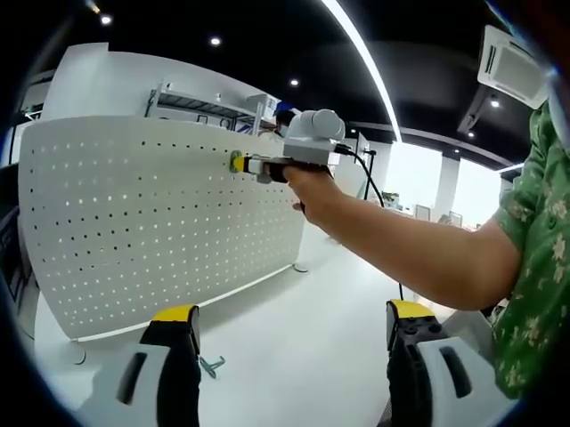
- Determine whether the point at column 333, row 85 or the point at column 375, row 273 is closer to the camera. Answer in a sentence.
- The point at column 375, row 273 sits closer.
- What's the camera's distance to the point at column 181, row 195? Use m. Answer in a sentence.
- It's 0.27 m away.
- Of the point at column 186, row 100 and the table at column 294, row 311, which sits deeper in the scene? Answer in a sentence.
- That's the point at column 186, row 100.
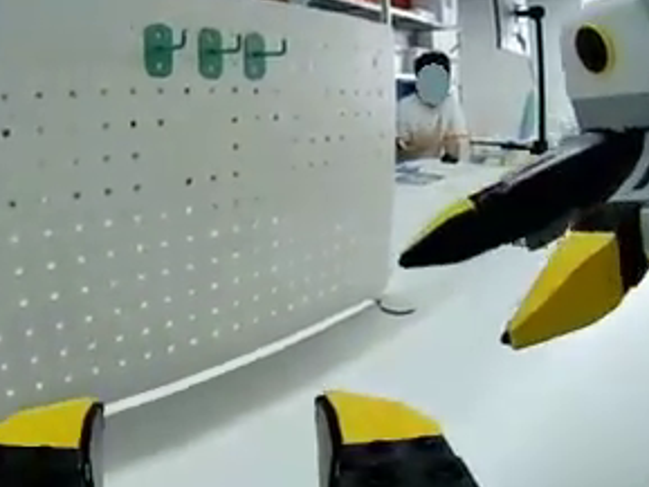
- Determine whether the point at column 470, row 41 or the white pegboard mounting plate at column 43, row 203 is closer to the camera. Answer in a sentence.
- The white pegboard mounting plate at column 43, row 203 sits closer.
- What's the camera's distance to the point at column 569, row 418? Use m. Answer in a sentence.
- It's 0.40 m away.
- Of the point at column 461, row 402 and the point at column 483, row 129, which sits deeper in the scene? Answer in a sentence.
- That's the point at column 483, row 129.
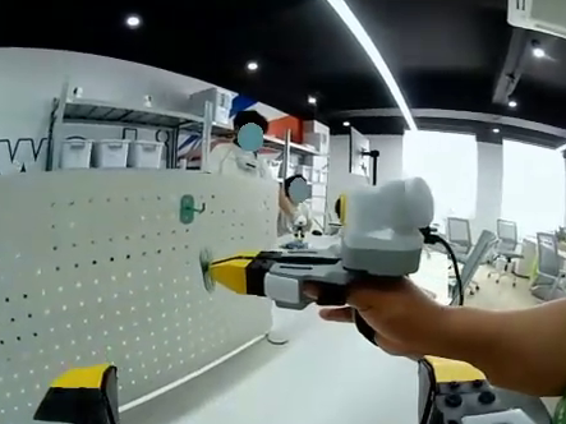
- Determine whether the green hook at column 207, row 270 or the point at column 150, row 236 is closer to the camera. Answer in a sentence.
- The green hook at column 207, row 270 sits closer.
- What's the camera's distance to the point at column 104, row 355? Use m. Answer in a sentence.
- It's 0.28 m away.
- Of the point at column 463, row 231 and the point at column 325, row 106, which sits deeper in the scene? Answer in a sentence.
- That's the point at column 325, row 106.
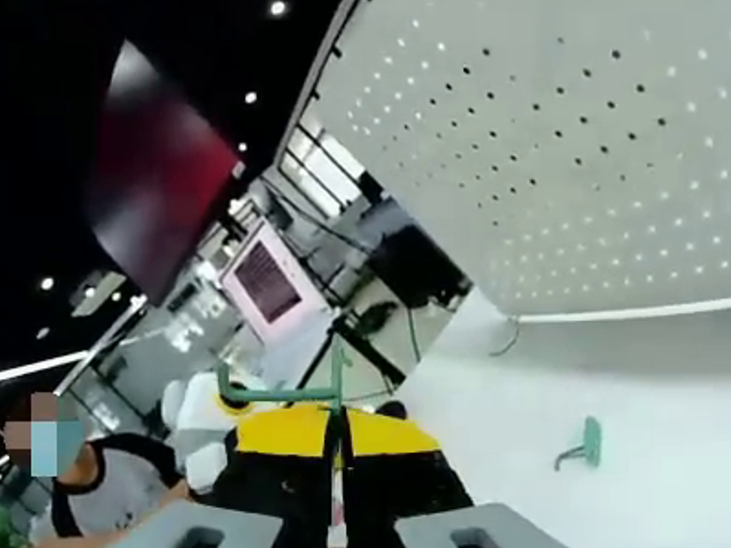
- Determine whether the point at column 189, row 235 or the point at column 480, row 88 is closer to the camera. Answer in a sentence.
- The point at column 480, row 88 sits closer.
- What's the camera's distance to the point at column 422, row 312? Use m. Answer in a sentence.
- It's 2.86 m away.
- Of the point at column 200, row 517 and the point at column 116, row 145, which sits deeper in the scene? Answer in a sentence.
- That's the point at column 116, row 145.
